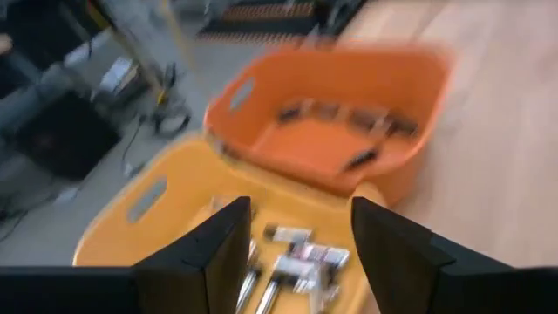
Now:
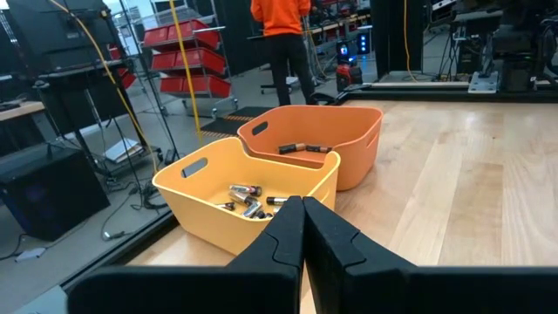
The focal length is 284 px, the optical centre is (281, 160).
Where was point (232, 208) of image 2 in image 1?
hidden
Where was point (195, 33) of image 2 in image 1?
out of view
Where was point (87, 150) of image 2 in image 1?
[81, 82]
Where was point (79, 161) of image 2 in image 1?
[75, 102]
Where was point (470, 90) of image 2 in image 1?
out of view
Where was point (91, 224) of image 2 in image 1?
[112, 158]
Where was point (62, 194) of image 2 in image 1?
[71, 136]
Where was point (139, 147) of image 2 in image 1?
[134, 73]
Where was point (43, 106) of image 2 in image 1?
[10, 45]
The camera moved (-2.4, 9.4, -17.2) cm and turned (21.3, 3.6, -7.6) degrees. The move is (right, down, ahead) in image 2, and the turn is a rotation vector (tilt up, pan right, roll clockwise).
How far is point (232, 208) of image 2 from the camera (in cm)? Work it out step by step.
Match in image 1: hidden, so can't triangulate
Depth ~ 39.0 cm
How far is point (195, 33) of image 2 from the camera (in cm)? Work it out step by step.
Match in image 1: out of view, so can't triangulate
Depth ~ 352.0 cm
